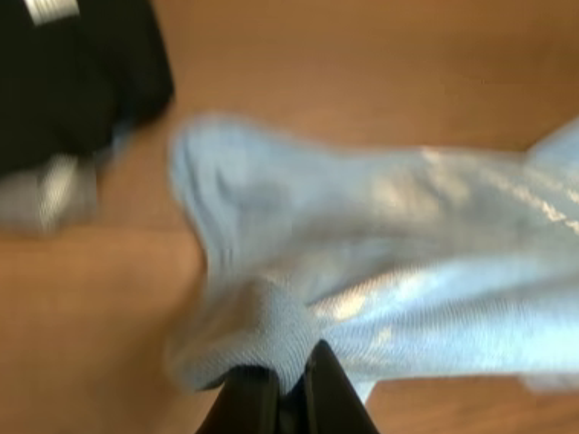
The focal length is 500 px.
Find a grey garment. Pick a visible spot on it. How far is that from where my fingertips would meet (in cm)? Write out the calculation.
Where the fingertips would meet: at (289, 358), depth ≈ 9.5 cm
Grey garment: at (466, 263), depth ≈ 46.8 cm
Ahead = object depth - fingertip depth = 46.8 - 9.5 = 37.3 cm
Right of the fingertips ≈ 16.4 cm
Down from the fingertips ≈ 4.2 cm
Straight-line distance = sqrt(ahead^2 + right^2 + down^2) = sqrt(37.3^2 + 16.4^2 + 4.2^2) = 41.0 cm
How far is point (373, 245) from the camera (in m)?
0.47
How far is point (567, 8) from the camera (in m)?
0.59
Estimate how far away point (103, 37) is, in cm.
35.7
